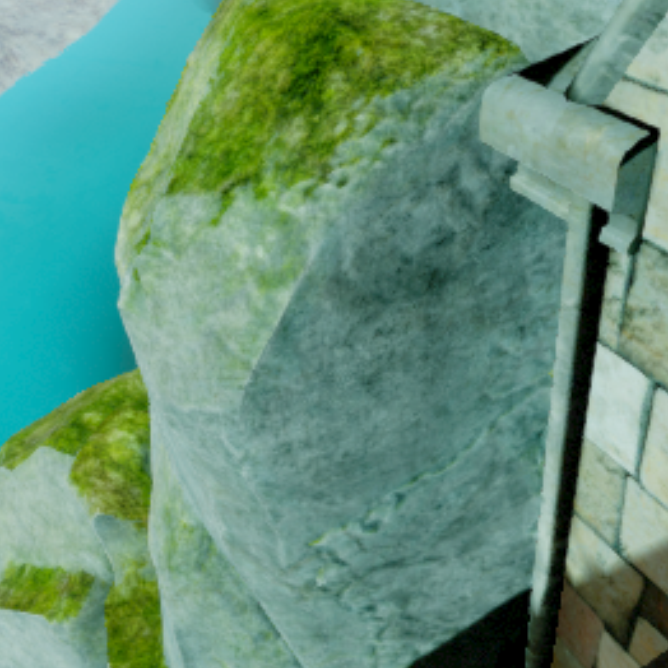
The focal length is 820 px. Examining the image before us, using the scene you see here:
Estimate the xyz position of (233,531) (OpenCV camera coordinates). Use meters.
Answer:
(-0.51, 0.94, 3.93)

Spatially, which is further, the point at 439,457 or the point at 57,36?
the point at 57,36

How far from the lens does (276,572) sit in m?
4.07

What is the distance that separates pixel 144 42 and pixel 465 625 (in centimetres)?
4430

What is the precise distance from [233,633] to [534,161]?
3.99m

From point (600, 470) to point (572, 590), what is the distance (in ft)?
2.49

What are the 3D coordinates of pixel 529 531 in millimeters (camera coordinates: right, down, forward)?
(915, 984, 4476)

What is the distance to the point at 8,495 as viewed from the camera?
9.93 metres

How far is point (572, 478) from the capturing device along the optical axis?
2.94 m

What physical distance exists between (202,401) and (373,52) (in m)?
1.43

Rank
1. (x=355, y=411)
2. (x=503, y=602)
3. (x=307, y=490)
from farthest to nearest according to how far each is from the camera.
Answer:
1. (x=503, y=602)
2. (x=307, y=490)
3. (x=355, y=411)

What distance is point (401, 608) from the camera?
4501 mm

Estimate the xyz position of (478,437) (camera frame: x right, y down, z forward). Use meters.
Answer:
(0.60, 0.46, 3.97)

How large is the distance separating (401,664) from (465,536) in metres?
1.06

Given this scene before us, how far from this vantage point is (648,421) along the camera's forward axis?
251cm

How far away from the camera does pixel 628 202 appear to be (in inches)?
82.1

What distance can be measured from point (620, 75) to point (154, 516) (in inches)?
164

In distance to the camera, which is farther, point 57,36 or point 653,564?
point 57,36

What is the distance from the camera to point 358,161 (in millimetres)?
2860

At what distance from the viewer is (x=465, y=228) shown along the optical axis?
3191 mm

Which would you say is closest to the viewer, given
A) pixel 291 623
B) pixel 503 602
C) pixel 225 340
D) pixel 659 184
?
pixel 659 184

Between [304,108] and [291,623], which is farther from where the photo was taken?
[291,623]

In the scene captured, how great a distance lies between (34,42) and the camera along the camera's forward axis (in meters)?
41.4
